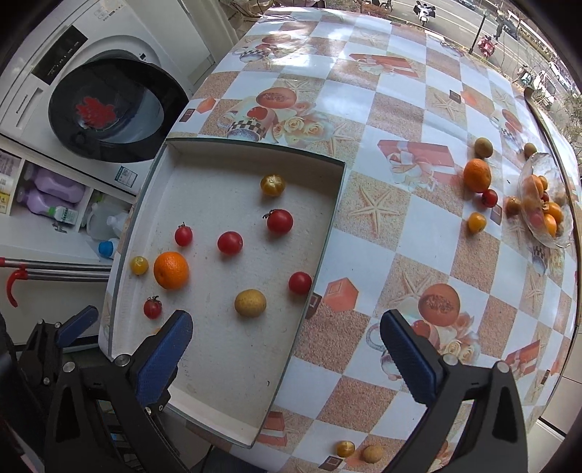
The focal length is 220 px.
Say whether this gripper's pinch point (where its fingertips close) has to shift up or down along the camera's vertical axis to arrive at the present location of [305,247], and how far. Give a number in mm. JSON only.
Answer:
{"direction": "up", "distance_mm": 38}

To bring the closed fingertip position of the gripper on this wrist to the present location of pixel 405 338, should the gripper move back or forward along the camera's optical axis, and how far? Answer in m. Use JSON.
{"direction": "back", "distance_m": 0.049}

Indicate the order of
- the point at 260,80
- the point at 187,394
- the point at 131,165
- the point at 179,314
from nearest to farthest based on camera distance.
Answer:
the point at 179,314, the point at 187,394, the point at 260,80, the point at 131,165

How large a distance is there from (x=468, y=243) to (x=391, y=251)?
94 millimetres

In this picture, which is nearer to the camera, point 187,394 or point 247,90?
point 187,394

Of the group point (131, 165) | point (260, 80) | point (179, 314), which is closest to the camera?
point (179, 314)

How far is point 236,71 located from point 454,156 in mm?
324

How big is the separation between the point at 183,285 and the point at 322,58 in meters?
0.353

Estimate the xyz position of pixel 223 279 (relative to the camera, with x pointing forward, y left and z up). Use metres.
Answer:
(0.211, 0.060, -0.031)

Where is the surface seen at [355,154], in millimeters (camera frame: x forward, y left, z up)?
(208, -72, 97)

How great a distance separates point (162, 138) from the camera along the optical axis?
58.6 cm

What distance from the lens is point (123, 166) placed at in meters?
0.688

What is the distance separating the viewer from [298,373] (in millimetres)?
193

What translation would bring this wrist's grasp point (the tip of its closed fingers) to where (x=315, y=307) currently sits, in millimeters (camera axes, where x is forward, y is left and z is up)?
(68, -27, -17)

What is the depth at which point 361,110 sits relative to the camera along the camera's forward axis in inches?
8.38

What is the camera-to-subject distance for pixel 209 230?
8.71 inches

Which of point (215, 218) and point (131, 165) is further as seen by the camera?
point (131, 165)

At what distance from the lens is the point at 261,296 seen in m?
0.186

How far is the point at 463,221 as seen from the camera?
7.04 inches

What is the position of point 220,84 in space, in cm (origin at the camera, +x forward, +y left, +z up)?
(25.7, 9.6, 24.4)

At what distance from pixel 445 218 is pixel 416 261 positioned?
57 mm

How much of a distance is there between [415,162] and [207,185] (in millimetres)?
229

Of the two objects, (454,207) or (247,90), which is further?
(247,90)

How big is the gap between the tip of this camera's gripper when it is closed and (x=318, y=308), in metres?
0.076

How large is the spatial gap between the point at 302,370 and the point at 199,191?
21.6 cm

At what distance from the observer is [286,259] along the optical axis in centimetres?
20.4

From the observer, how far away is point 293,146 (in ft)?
0.727
